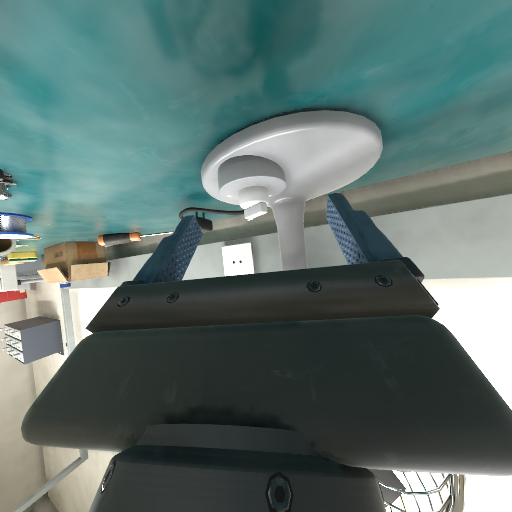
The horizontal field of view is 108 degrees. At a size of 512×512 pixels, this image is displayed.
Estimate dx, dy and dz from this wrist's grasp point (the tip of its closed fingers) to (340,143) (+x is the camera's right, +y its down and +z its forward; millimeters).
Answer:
(68, -62, 4)

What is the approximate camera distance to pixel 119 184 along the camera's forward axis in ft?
0.73

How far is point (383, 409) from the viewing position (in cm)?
3.5

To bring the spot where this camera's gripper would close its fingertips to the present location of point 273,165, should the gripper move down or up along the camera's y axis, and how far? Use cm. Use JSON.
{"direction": "up", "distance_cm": 4.8}

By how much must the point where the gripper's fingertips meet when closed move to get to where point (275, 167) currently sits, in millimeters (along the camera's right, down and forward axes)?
(15, -47, 15)

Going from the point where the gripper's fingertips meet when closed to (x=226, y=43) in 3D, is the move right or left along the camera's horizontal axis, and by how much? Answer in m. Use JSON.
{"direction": "left", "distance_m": 0.017}

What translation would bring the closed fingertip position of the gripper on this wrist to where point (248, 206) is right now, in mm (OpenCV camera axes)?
(-11, -19, 42)

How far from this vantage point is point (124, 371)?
1.94 inches

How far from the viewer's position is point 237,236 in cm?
49.2

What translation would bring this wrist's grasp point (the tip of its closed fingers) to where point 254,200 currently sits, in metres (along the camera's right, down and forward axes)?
(-0.004, -0.021, 0.027)

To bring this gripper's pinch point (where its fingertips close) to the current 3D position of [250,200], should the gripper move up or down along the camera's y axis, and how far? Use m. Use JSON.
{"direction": "up", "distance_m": 0.021}

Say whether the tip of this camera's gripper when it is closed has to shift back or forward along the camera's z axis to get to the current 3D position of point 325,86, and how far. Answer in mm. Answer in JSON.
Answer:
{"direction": "back", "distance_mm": 31}

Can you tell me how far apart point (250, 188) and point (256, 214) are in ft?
0.08

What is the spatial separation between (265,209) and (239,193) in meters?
0.03

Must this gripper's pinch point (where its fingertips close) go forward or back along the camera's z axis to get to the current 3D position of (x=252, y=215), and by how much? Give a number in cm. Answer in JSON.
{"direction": "forward", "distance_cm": 4.0}

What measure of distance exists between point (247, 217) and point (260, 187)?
34 millimetres

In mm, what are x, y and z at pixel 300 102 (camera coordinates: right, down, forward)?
(31, -108, 129)

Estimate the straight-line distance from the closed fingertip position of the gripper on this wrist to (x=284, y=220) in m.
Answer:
0.08

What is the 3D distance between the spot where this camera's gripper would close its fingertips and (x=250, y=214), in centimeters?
4.4

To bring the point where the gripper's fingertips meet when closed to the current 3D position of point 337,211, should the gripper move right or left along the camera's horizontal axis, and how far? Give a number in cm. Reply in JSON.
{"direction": "right", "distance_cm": 4.9}
